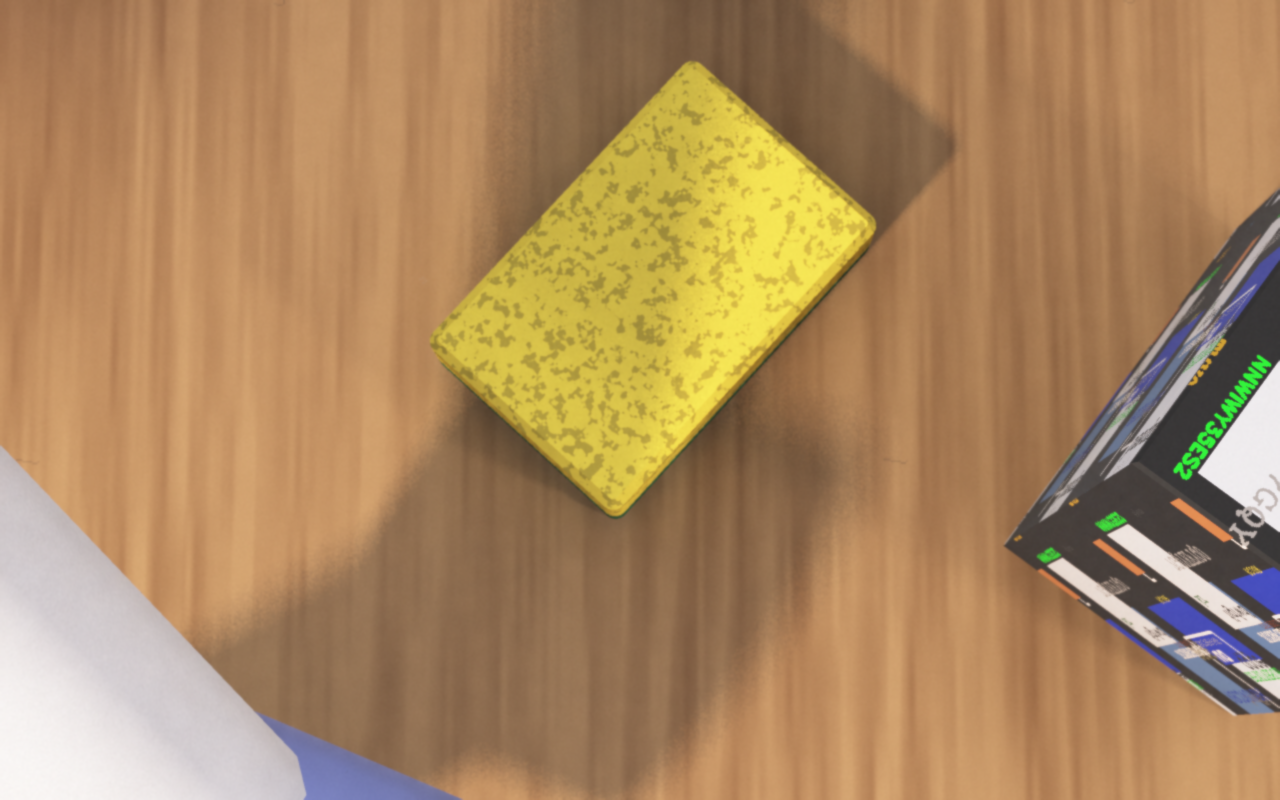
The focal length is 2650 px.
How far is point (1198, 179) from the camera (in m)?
0.608
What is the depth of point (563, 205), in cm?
58.3
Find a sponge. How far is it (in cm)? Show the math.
Position in the image: (653, 289)
Edge pixels: (518, 434), (788, 142)
Apparent span = √((788 - 518)² + (434 - 142)²) = 398 px
Real span ≈ 8.8 cm
Distance from the camera = focal length × real span / apparent span = 2650 × 8.8 / 398 = 58.6 cm
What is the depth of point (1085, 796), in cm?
59.0
